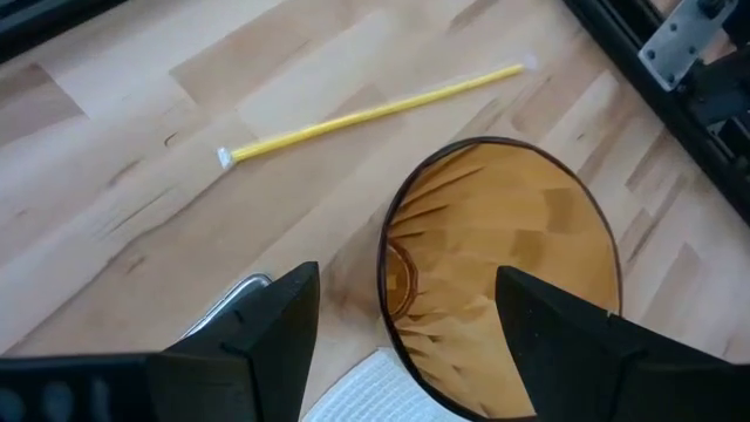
> Tell me the end-effector-frame translation to the yellow straw at pixel column 283, row 141. I need it in cm. Format: JSON Positive means right and down and forward.
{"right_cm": -7.6, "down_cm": -1.4, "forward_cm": 16.5}
